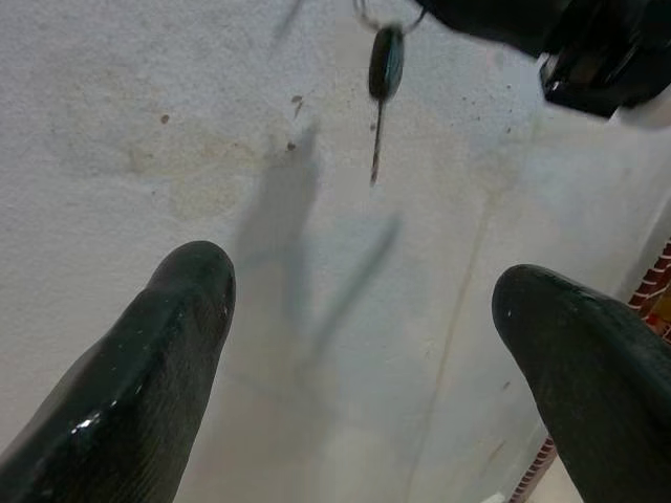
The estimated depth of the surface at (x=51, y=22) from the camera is 6.8 inches.
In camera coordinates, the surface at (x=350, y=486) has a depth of 19.7 inches.
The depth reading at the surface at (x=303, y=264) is 11.8 inches.
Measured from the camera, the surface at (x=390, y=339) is 15.5 inches away.
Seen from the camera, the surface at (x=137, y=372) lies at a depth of 2.3 inches.
